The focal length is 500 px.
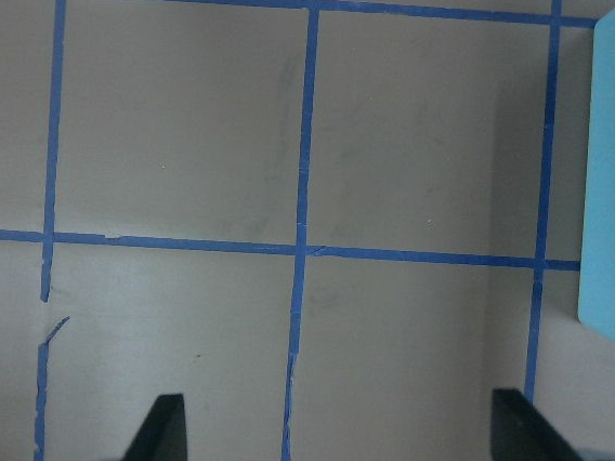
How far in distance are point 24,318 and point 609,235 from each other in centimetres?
56.1

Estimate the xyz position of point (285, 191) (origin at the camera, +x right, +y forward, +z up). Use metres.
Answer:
(-0.022, 0.490, 0.039)

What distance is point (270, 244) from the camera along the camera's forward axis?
49.3 centimetres

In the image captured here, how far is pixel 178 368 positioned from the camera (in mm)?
499

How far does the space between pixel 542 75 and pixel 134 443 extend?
1.654 feet

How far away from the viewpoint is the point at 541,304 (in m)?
0.506

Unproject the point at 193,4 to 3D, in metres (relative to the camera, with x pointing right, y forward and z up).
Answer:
(-0.110, 0.475, 0.218)

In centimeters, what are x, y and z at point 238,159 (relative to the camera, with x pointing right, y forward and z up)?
(-6.7, 48.7, 6.9)

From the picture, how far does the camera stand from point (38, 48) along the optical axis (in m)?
0.473

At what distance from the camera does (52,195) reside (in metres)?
0.483

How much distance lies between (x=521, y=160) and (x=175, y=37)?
14.12 inches

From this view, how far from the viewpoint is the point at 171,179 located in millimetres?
486

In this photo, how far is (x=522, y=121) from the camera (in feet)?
1.617

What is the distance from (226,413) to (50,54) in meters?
0.391

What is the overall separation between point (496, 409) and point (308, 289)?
1.175 ft

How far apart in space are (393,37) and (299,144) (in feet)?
0.455

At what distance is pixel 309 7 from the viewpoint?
479mm

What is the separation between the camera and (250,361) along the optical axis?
50.0cm
